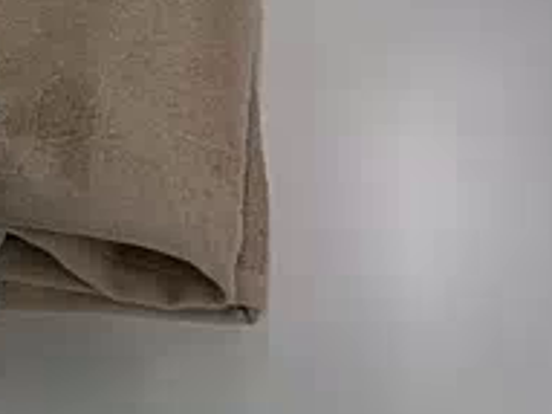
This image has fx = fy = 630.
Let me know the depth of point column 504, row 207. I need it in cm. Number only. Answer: 36.6
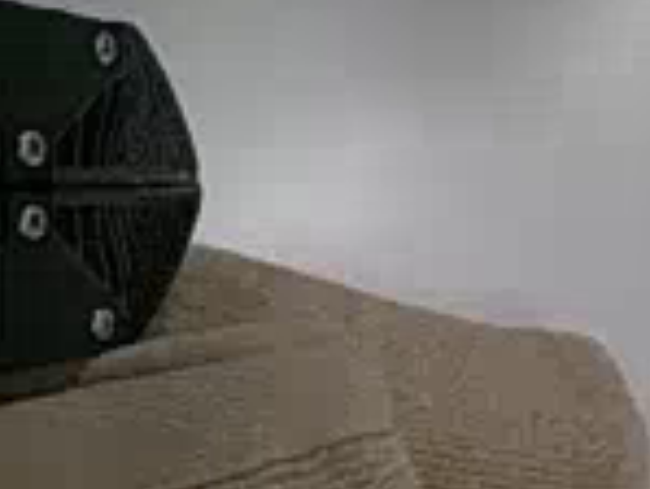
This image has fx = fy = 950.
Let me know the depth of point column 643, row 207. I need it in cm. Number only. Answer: 29.9
